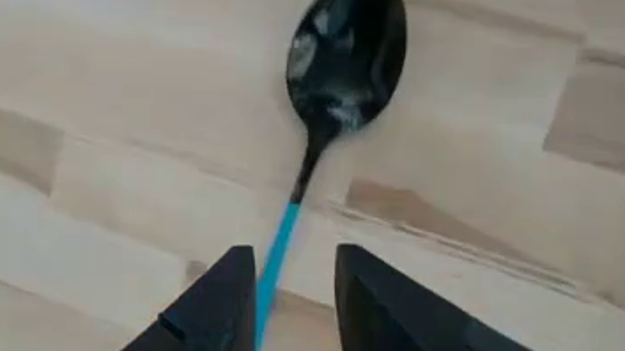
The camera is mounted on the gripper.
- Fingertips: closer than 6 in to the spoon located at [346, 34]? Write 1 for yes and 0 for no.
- 1
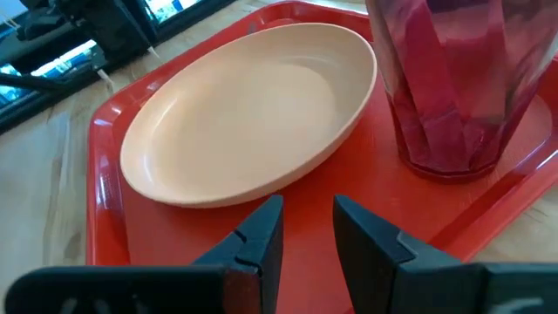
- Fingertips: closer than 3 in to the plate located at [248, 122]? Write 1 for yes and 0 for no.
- 0
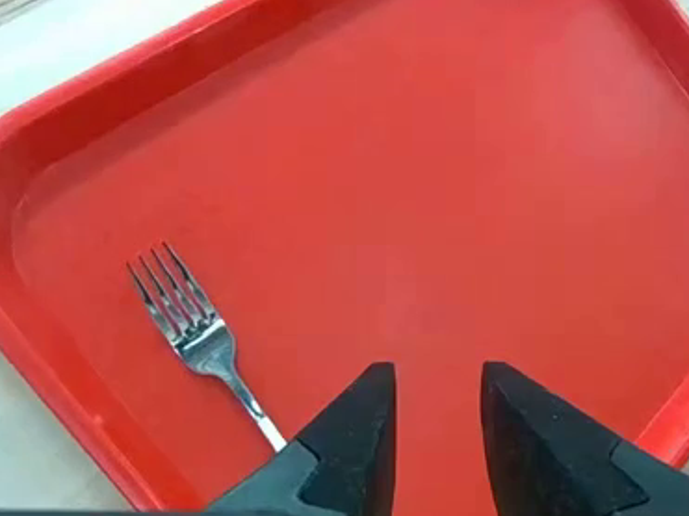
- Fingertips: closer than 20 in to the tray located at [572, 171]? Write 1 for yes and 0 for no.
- 1
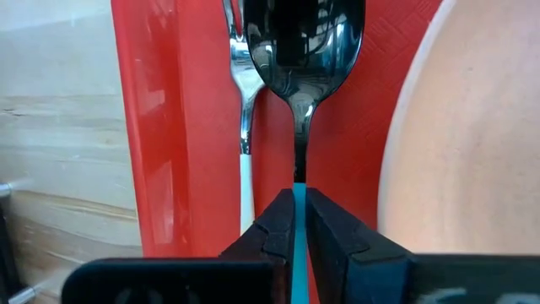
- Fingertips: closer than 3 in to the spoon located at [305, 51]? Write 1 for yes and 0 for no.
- 1
